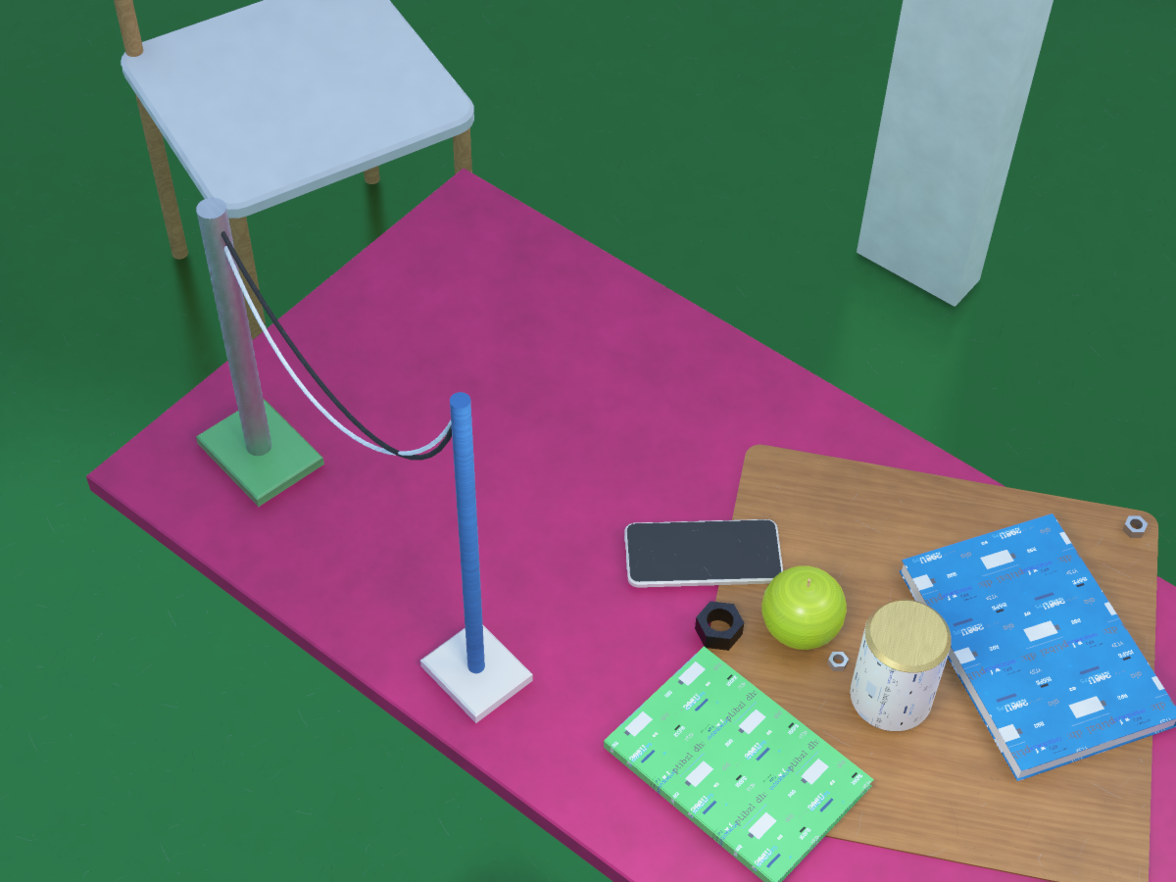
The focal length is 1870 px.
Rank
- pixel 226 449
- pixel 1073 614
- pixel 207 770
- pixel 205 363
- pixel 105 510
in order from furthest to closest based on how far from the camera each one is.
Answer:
1. pixel 205 363
2. pixel 105 510
3. pixel 207 770
4. pixel 226 449
5. pixel 1073 614

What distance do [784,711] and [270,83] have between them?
162.5 cm

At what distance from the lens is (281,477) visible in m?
1.818

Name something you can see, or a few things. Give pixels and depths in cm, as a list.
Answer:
- nut (1137, 522): 181.0 cm

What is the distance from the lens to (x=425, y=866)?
260.2cm

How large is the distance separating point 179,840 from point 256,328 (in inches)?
32.09

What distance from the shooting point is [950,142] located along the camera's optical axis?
9.917 ft

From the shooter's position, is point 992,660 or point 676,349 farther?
point 676,349

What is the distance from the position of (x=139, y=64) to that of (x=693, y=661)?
1676 mm

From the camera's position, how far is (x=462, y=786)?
2679 mm

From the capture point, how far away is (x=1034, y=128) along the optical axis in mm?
3552

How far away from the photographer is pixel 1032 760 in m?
1.632

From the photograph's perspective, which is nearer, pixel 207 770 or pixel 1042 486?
pixel 207 770

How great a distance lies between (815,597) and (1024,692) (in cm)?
20.6

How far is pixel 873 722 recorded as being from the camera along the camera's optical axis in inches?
65.49

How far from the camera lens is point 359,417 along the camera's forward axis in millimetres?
1884

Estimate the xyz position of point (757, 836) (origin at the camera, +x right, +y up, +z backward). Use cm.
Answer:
(14.4, -33.7, -159.1)

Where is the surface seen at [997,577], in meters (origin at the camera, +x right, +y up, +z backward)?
(0.383, -0.128, -1.750)
